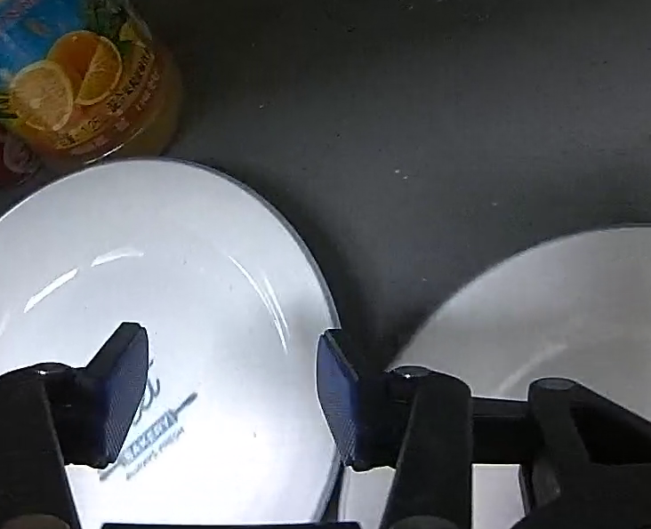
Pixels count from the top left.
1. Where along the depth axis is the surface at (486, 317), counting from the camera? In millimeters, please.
approx. 211 mm
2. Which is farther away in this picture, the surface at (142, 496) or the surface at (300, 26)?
the surface at (300, 26)
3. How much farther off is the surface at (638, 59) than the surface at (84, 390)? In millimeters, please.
approx. 153 mm
